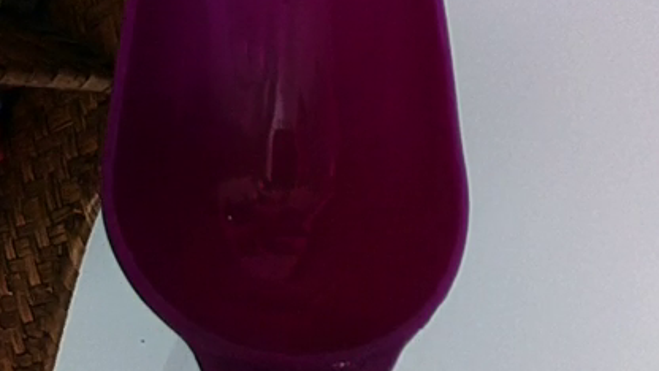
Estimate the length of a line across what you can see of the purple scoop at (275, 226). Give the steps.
Actual size ~ 5.2 cm
Edges: (106, 226), (466, 226)
Size in the image = 466 - 106 = 360 px
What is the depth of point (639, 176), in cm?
33.3
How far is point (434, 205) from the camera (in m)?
0.082
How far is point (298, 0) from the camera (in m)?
0.108
